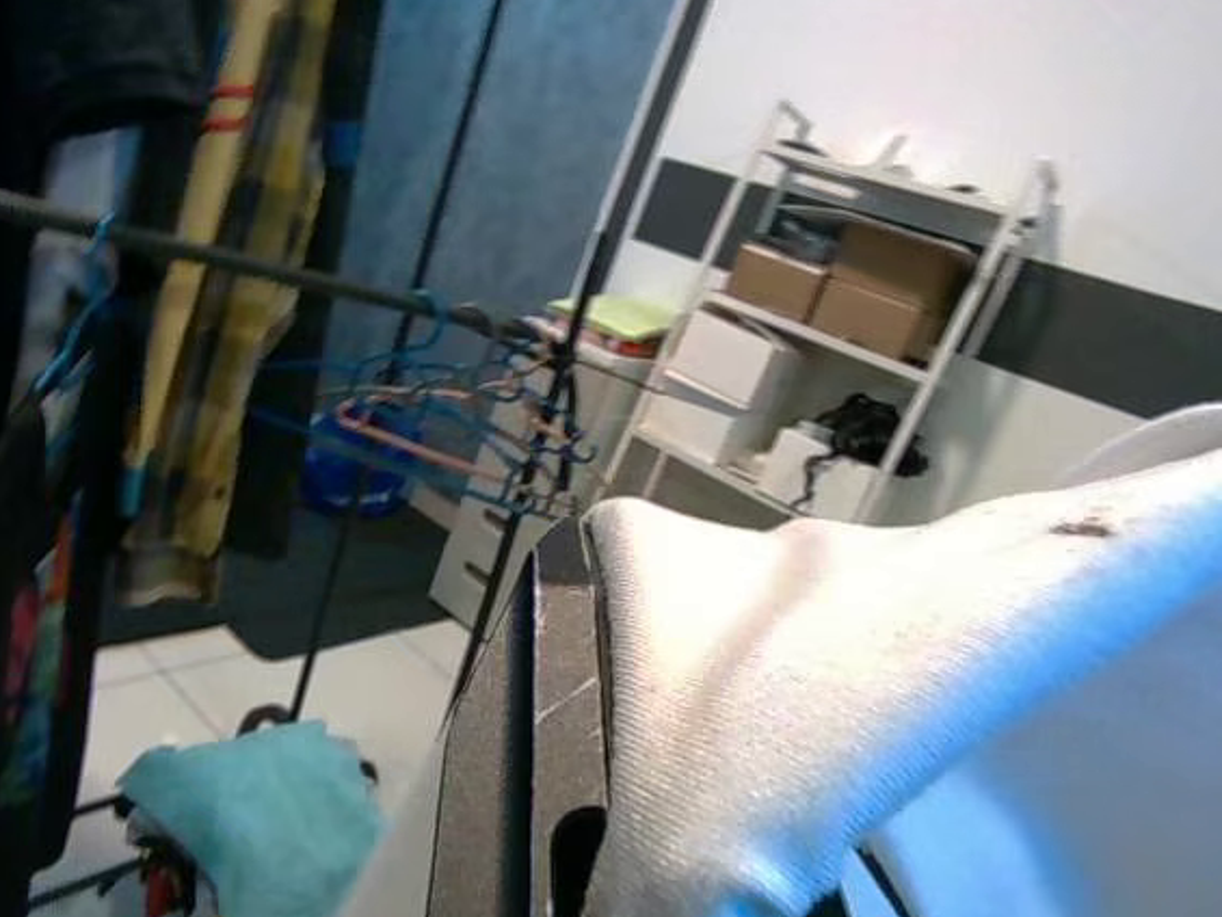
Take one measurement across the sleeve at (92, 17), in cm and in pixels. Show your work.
Actual size ≈ 12.0 cm
Edge pixels: (9, 31), (188, 3)
Size in pixels = √((188 − 9)² + (31 − 3)²) = 181 px
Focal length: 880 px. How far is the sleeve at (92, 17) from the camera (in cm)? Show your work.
Depth = focal length × actual size / size in pixels = 880 × 12.0 / 181 = 58.3 cm
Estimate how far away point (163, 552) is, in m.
0.782
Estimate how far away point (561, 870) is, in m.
0.063
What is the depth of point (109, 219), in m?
0.589
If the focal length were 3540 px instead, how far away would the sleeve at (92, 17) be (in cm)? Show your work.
Depth = focal length × actual size / size in pixels = 3540 × 12.0 / 181 = 234.7 cm
